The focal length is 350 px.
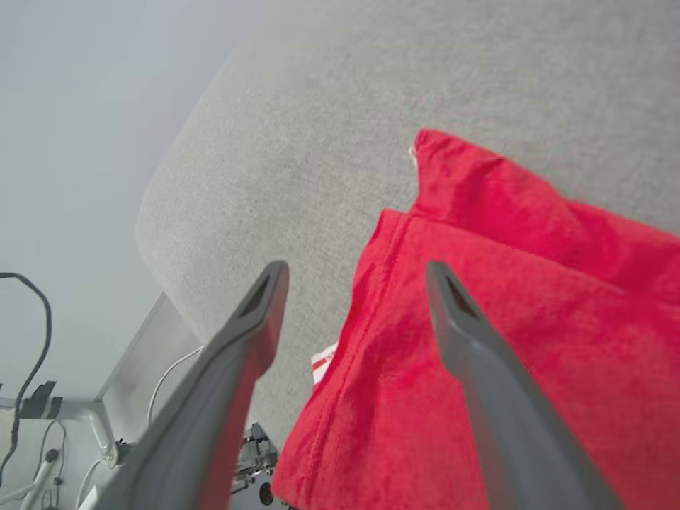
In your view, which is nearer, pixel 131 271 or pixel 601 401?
pixel 601 401

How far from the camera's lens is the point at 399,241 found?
15.7cm

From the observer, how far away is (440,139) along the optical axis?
0.154m

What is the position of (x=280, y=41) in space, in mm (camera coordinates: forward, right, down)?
(404, -70, -250)

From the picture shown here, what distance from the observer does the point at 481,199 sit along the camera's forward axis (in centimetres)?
14.8

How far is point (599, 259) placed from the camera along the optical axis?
4.92 inches

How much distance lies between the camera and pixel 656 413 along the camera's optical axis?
0.104m

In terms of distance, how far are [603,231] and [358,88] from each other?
8.28 inches

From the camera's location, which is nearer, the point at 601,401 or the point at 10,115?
the point at 601,401

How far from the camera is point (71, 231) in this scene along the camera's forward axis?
29.19 inches

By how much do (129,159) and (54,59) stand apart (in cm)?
20.2

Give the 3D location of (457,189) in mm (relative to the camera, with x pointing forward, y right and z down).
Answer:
(150, 51, -29)

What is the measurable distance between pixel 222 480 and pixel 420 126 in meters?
0.212

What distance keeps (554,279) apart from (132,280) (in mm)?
989

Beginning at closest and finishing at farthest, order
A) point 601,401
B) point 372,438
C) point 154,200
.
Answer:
point 601,401 → point 372,438 → point 154,200

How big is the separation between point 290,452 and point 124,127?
0.725 m

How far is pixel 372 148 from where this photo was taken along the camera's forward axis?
9.40 inches

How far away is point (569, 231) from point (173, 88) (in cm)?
73.6

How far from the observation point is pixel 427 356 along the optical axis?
140 mm

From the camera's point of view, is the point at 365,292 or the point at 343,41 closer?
the point at 365,292

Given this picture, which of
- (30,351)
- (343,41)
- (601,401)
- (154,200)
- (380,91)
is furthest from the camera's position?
(30,351)

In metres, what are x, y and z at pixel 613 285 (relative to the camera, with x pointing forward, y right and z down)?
(0.121, 0.099, 0.011)

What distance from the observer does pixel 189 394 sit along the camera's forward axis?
0.218 feet
